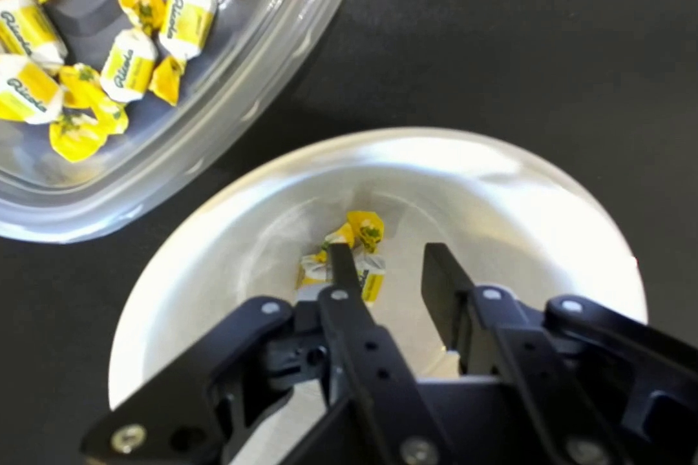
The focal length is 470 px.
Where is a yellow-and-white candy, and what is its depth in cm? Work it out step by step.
Pixel: (17, 82)
Endpoints: (19, 120), (21, 55)
Size in the image = sqrt((21 - 19)^2 + (120 - 55)^2) = 65 px
True size: about 2.2 cm
Depth = focal length * true size / size in the image = 470 * 2.2 / 65 = 15.9 cm
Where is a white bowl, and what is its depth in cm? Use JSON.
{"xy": [545, 218], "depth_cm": 15.6}
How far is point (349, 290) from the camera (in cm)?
13.1
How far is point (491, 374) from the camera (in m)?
0.104
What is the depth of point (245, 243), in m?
0.188
